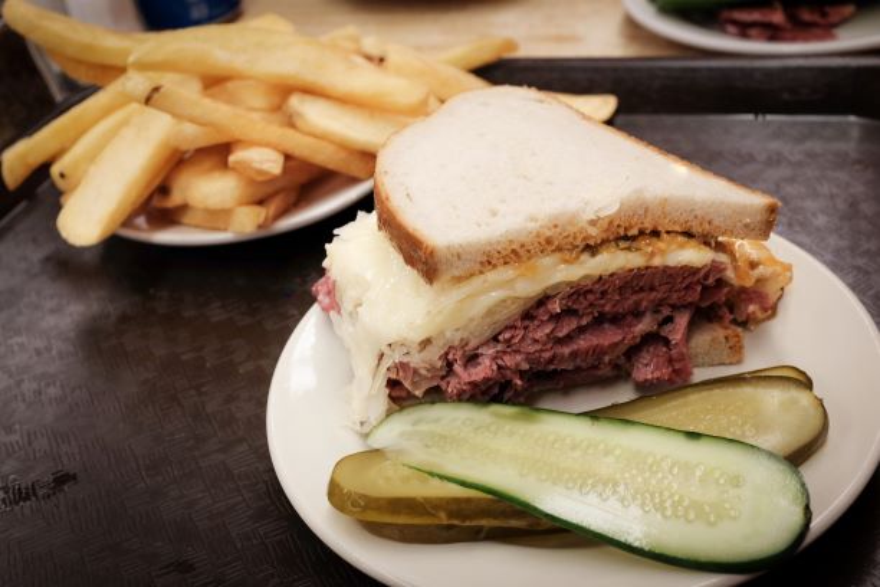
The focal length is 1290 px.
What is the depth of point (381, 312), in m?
0.35
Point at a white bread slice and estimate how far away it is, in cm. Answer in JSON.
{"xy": [539, 187], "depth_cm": 35.8}
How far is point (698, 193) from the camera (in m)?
0.35
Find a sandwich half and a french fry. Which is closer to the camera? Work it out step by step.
Sandwich half: at (542, 259), depth ≈ 34.9 cm
French fry: at (281, 66), depth ≈ 42.9 cm
Compare the depths: 34.9 < 42.9
Closer: sandwich half
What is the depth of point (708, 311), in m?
0.37
